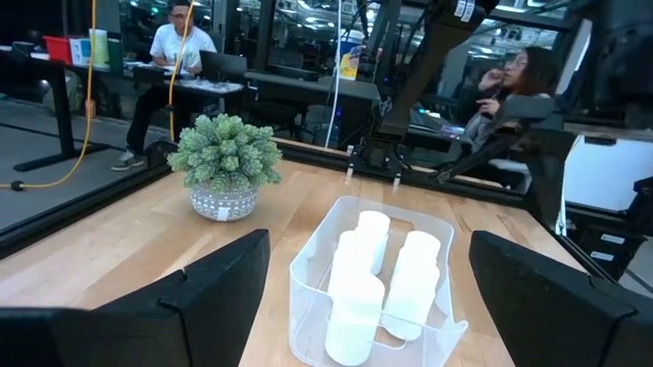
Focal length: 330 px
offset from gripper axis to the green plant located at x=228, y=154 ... 13.8 centimeters to the left, then 4.8 centimeters down
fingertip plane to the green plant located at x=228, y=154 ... 30.5 centimeters
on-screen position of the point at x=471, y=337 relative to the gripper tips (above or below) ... below
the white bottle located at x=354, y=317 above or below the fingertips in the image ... below
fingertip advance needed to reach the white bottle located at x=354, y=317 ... 11.3 centimeters
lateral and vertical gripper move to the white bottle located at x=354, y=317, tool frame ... 0.9 centimeters to the right, then 13.1 centimeters down
